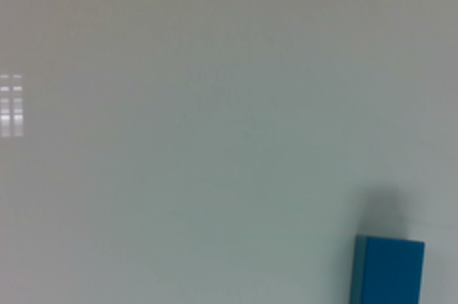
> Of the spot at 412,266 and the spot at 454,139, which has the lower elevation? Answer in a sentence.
The spot at 454,139 is lower.
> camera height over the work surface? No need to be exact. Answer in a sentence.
The camera is at 32 cm.
